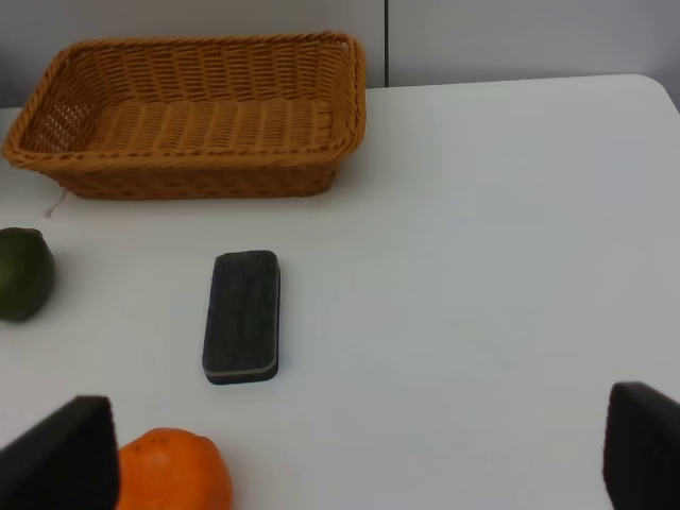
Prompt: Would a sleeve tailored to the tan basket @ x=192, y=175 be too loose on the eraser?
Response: yes

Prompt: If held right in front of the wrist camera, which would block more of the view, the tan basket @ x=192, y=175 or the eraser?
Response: the tan basket

